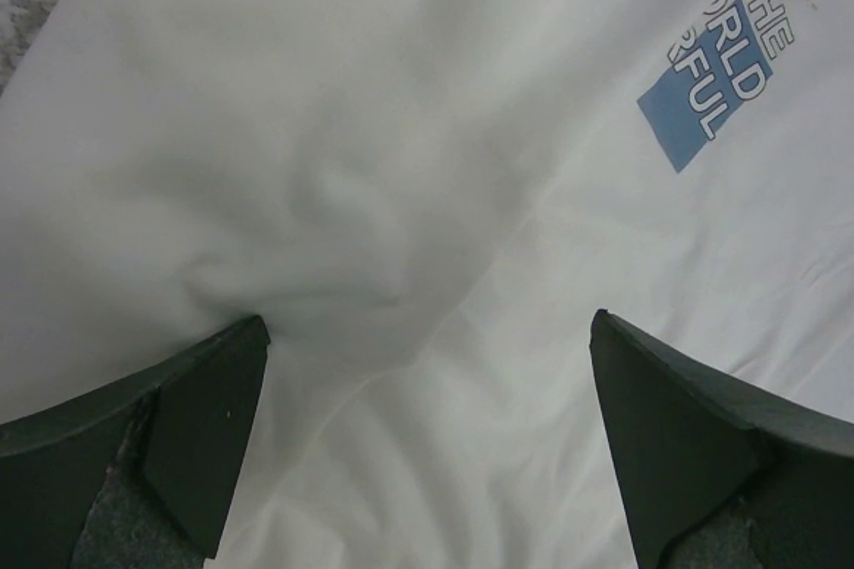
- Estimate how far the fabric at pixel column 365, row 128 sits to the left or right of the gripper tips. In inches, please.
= 0.6 left
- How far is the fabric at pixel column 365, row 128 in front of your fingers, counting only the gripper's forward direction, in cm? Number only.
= 3.9
